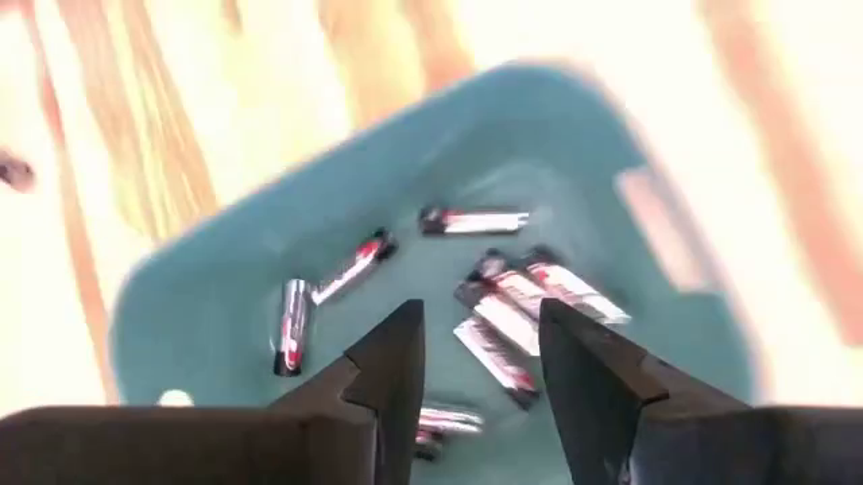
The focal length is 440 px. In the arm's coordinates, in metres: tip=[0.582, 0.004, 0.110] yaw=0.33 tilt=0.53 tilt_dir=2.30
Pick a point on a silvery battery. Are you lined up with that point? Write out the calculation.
Silvery battery: at (558, 280)
Spot straight below the gripper: (504, 313)
Gap right in the image ≈ 0.024 m
Gap up in the image ≈ 0.014 m
Image right, in the arm's axes = (cos(yaw), sin(yaw)) = (cos(0.33), sin(0.33)) = (0.946, 0.324)
Image up, in the arm's axes = (-sin(yaw), cos(yaw)) = (-0.324, 0.946)
Move = gap right · image right + gap up · image up = 0.024 · (0.946, 0.324) + 0.014 · (-0.324, 0.946) = (0.018, 0.021) m
Target = tip + move = (0.582, 0.004) + (0.018, 0.021) = (0.600, 0.025) m
Distance to move = √(0.018² + 0.021²) = 0.028 m
Lined up (within 0.02 m)? 0.028 ≥ 0.02, so no
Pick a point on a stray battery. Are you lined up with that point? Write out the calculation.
Stray battery: at (379, 247)
Spot straight below the gripper: (504, 313)
Gap right in the image ≈ -0.059 m
Gap up in the image ≈ 0.031 m
Image right, in the arm's axes = (cos(yaw), sin(yaw)) = (cos(0.33), sin(0.33)) = (0.946, 0.324)
Image up, in the arm's axes = (-sin(yaw), cos(yaw)) = (-0.324, 0.946)
Move = gap right · image right + gap up · image up = -0.059 · (0.946, 0.324) + 0.031 · (-0.324, 0.946) = (-0.066, 0.010) m
Target = tip + move = (0.582, 0.004) + (-0.066, 0.010) = (0.516, 0.014) m
Distance to move = √((-0.066)² + 0.010²) = 0.067 m
Lined up (within 0.02 m)? 0.067 ≥ 0.02, so no
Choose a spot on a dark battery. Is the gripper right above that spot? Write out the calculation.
Dark battery: at (298, 290)
Spot straight below the gripper: (504, 313)
Gap right in the image ≈ -0.101 m
Gap up in the image ≈ 0.009 m
Image right, in the arm's axes = (cos(yaw), sin(yaw)) = (cos(0.33), sin(0.33)) = (0.946, 0.324)
Image up, in the arm's axes = (-sin(yaw), cos(yaw)) = (-0.324, 0.946)
Move = gap right · image right + gap up · image up = -0.101 · (0.946, 0.324) + 0.009 · (-0.324, 0.946) = (-0.098, -0.024) m
Target = tip + move = (0.582, 0.004) + (-0.098, -0.024) = (0.484, -0.020) m
Distance to move = √((-0.098)² + (-0.024)²) = 0.101 m
Lined up (within 0.02 m)? 0.101 ≥ 0.02, so no
